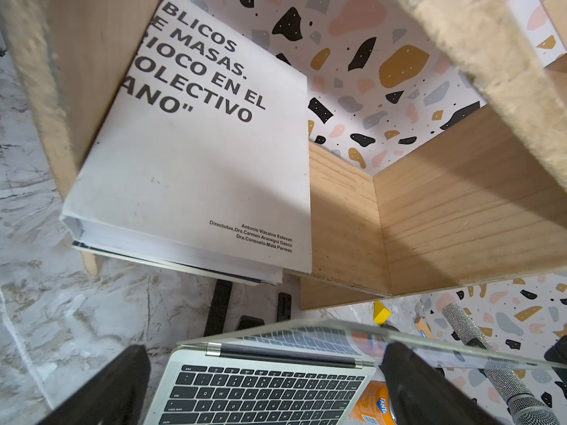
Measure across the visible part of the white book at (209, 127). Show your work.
True size ≈ 22.3 cm
Edges: (180, 270), (230, 29)
Apparent size = √((230 - 180)² + (270 - 29)²) = 246 px
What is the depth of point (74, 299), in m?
0.328
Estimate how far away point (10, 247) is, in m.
0.314
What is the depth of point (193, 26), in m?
0.213
